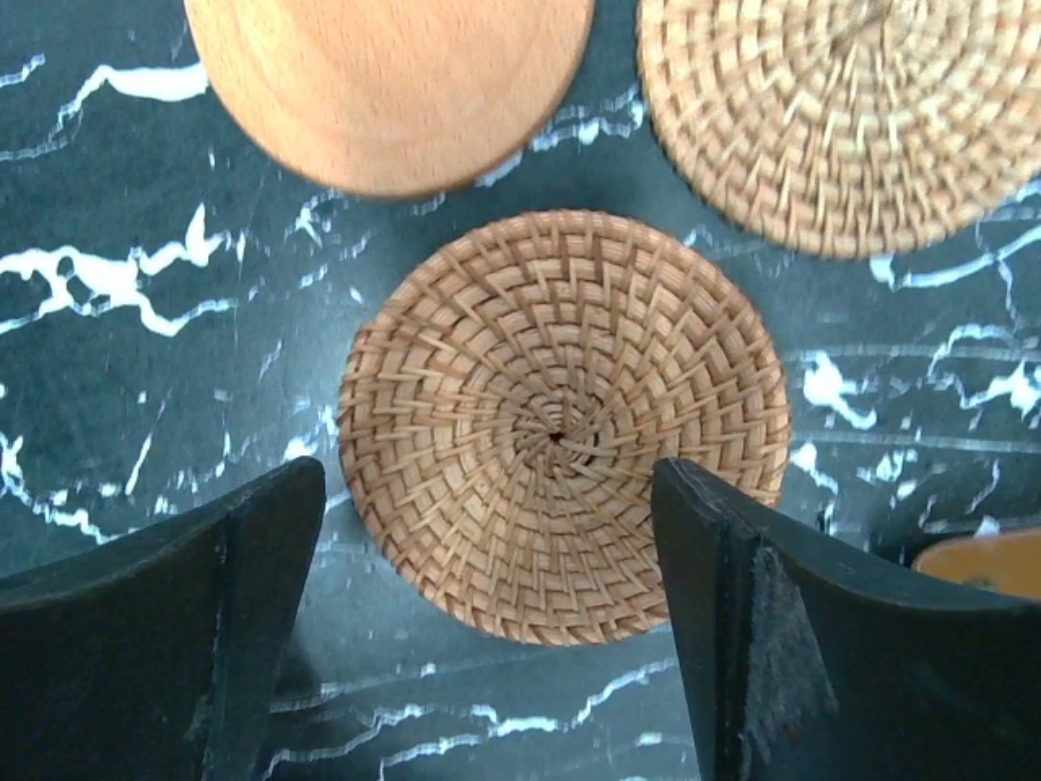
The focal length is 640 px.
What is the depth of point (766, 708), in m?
0.086
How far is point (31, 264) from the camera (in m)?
0.159
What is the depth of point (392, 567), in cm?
16.9
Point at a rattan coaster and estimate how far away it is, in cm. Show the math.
Position in the image: (561, 350)
Edge pixels: (410, 582), (710, 264)
Apparent size = √((710 − 410)² + (582 − 264)²) = 437 px
Actual size ≈ 10.5 cm
Depth = focal length × actual size ÷ apparent size = 640 × 10.5 ÷ 437 = 15.4 cm
